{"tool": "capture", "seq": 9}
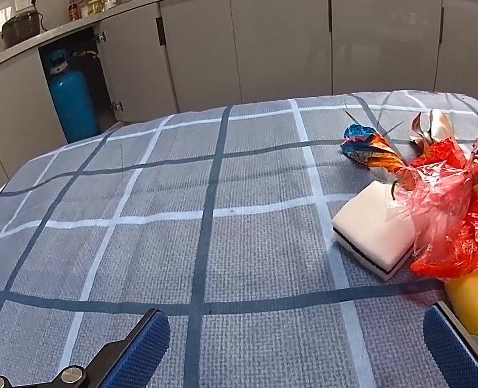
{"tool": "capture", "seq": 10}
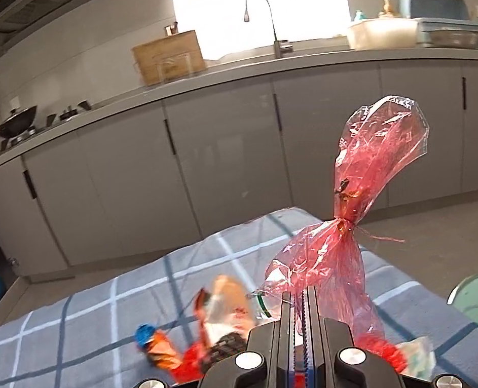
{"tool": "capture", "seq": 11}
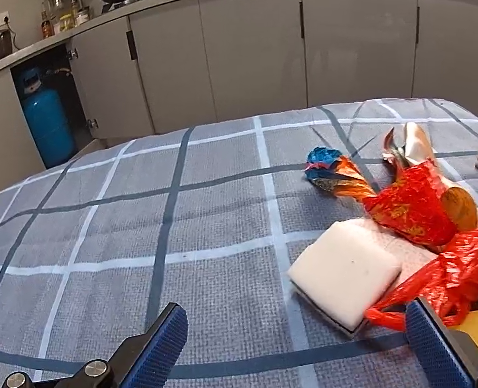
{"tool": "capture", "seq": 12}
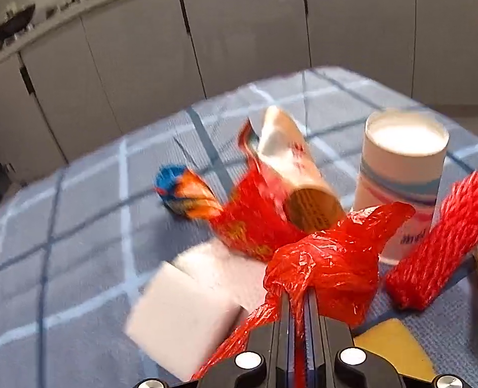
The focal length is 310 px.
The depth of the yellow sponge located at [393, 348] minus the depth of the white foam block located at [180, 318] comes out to -3.7 cm.
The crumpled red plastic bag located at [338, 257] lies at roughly 13.0 cm from the camera.
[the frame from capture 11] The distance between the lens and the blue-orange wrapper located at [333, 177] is 27.1 cm.
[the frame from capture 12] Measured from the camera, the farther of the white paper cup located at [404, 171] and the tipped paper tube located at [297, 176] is the tipped paper tube.
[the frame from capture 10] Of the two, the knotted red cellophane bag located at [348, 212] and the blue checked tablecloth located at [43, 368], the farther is the blue checked tablecloth.
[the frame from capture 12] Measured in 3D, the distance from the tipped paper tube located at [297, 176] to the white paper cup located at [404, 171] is 7.3 cm.
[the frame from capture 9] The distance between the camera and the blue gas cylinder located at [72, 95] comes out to 153.2 cm.
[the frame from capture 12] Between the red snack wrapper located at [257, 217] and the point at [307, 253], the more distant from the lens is the red snack wrapper located at [257, 217].
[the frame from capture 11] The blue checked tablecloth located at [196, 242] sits 27.2 cm from the camera.
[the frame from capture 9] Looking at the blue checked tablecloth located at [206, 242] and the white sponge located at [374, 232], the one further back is the blue checked tablecloth.
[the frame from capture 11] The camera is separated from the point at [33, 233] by 33.0 cm.
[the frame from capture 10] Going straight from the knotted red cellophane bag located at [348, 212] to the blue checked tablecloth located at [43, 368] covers 46.6 cm.
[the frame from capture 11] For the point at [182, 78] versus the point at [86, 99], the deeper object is the point at [86, 99].
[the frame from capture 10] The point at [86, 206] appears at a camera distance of 136.5 cm.
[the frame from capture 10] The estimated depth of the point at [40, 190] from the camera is 134.3 cm.
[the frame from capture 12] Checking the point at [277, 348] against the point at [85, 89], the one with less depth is the point at [277, 348].
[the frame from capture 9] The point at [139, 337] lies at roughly 9.1 cm from the camera.
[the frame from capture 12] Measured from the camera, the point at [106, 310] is 21.4 cm away.
